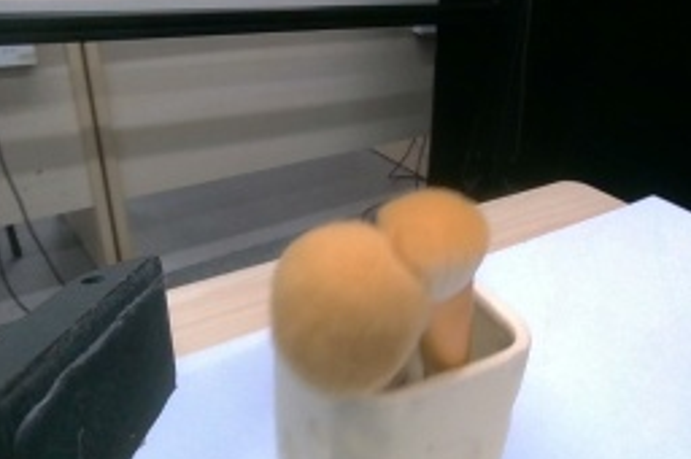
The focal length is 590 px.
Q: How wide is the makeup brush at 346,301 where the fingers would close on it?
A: Something like 4.3 cm.
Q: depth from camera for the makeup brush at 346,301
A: Roughly 14.1 cm.
